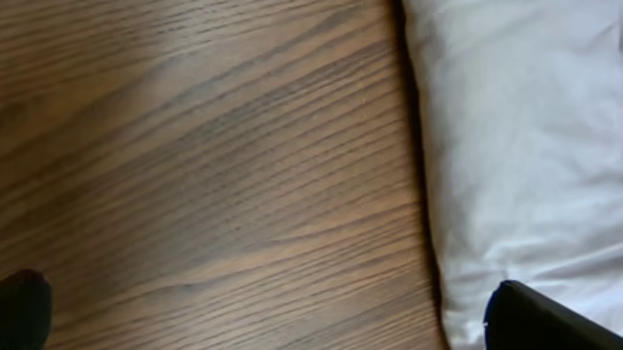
**Sideways distance, fingertips to the cloth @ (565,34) (cm)? Return JSON. Positive means right.**
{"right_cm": 19.6}

**How far forward is the cloth, measured from the fingertips along where the gripper points (cm)? Return JSON.**
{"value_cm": 23.6}

